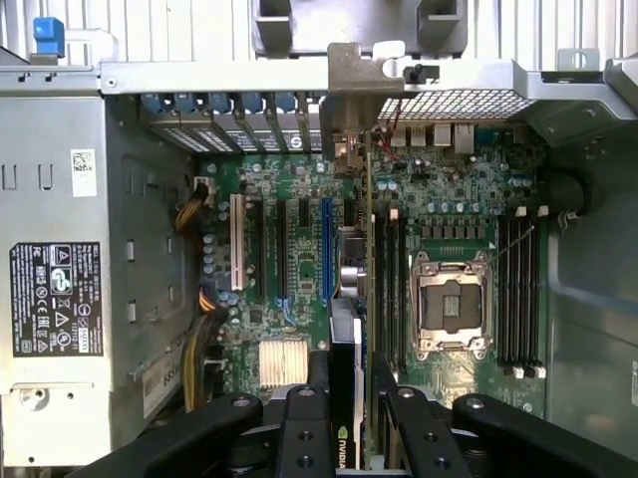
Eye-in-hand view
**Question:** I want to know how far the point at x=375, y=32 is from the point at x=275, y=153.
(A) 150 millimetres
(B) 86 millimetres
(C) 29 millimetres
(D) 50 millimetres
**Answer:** A

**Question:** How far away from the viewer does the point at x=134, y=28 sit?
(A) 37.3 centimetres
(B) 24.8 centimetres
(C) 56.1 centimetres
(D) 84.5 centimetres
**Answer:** A

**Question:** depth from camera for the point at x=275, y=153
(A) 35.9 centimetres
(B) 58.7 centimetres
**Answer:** A

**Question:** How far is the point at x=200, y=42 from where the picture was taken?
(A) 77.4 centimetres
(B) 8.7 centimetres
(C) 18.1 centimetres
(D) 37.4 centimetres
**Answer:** D

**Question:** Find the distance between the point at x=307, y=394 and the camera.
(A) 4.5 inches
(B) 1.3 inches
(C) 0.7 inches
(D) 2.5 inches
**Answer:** A

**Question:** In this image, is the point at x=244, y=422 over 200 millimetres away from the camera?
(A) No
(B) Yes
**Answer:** A

